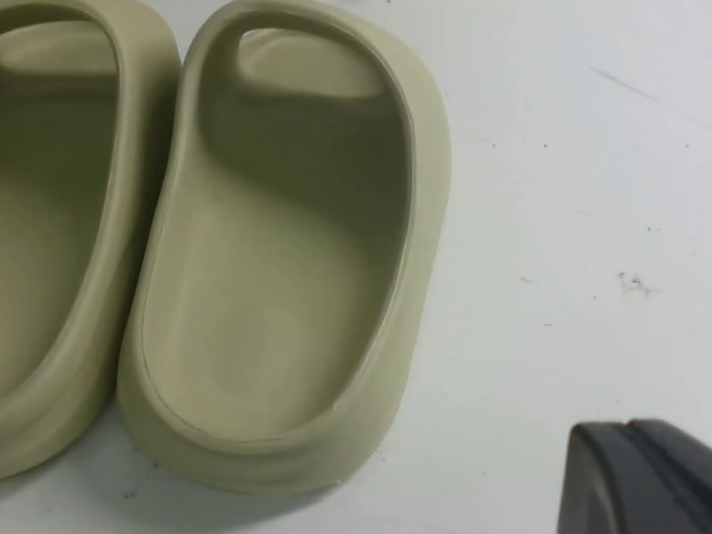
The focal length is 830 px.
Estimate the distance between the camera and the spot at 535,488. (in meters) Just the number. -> 0.267
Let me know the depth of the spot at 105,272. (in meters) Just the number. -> 0.257
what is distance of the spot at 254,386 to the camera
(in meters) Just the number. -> 0.263
